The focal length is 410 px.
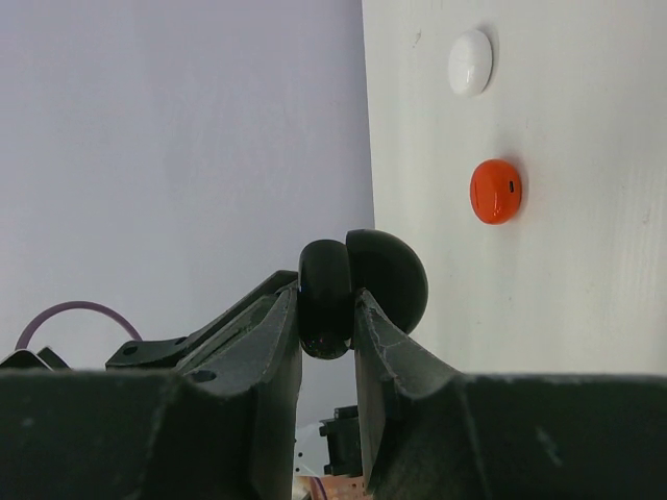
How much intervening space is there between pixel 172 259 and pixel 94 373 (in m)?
0.801

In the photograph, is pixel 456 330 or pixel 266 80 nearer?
pixel 456 330

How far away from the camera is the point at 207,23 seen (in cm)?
69.2

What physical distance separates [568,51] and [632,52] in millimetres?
44

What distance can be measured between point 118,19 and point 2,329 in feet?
2.017

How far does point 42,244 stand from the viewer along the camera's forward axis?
2.448 feet

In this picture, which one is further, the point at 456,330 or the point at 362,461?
the point at 362,461

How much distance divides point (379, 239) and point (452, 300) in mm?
308

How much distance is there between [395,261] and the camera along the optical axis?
15.5 centimetres

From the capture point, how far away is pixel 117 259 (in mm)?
770

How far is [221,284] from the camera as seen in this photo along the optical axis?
31.68 inches

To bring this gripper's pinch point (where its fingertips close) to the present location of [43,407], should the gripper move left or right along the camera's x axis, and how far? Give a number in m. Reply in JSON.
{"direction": "left", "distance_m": 0.022}

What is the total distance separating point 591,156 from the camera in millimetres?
220

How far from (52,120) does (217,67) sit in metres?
0.299

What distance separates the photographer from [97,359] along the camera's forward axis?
802mm

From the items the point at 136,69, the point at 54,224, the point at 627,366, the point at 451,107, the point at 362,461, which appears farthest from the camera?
the point at 54,224

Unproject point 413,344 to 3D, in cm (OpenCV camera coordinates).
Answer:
(1.8, 2.1, 9.4)

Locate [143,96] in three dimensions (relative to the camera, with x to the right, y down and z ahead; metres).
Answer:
(-0.333, -0.272, 0.707)

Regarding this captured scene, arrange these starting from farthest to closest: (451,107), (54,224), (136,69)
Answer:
(54,224) > (136,69) > (451,107)

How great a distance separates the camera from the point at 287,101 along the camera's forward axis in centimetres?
73.9

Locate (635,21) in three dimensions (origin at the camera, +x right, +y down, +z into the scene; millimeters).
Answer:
(139, -106, 186)

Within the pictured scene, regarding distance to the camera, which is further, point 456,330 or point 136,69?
point 136,69

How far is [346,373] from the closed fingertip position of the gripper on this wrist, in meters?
0.792

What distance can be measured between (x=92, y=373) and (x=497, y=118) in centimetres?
33.0

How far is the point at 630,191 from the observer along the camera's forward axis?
0.198 metres

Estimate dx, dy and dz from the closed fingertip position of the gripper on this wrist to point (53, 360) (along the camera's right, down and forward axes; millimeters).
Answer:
(-152, 44, 72)

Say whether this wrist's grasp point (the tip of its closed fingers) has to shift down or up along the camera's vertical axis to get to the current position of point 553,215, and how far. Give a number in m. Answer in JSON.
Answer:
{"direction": "up", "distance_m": 0.040}
